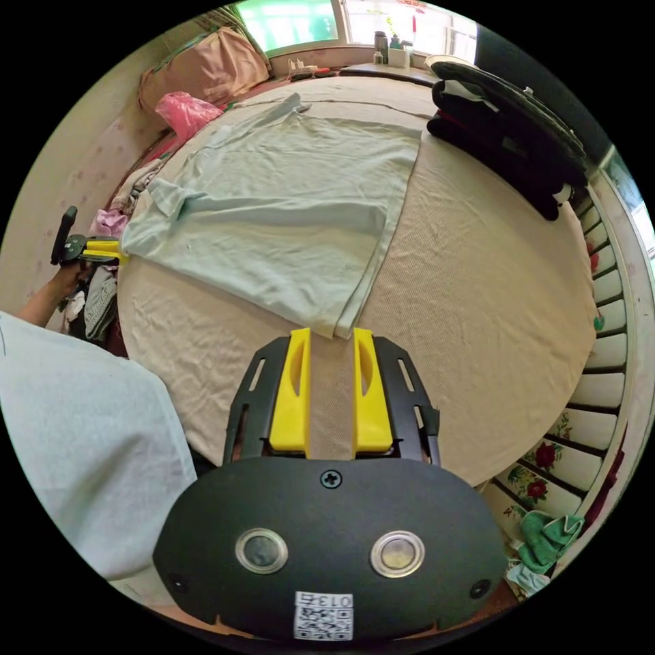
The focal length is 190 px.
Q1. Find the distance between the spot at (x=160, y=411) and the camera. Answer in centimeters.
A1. 18.8 cm.

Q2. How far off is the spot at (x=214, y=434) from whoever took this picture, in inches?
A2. 7.6 in.

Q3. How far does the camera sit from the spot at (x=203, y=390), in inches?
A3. 8.0 in.

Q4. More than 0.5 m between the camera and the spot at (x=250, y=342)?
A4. No.

